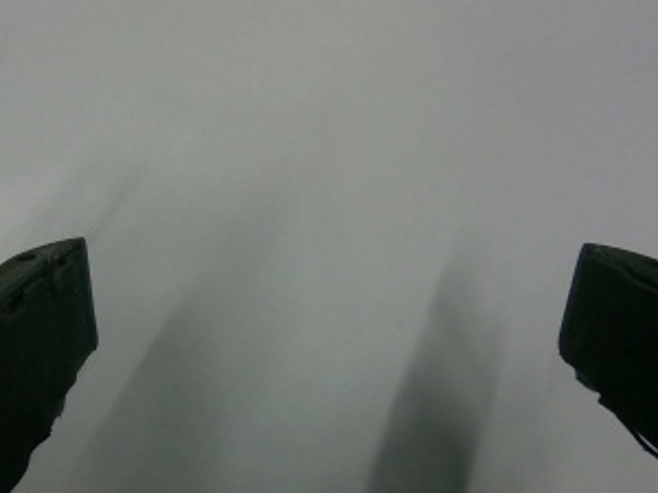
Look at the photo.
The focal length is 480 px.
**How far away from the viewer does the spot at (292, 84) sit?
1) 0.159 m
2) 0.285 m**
1) 0.159 m

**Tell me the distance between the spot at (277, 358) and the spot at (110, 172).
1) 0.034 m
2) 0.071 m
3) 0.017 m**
2) 0.071 m

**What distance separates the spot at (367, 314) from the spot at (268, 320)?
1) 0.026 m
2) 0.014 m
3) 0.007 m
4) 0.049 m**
1) 0.026 m

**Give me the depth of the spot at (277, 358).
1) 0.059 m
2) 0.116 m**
2) 0.116 m

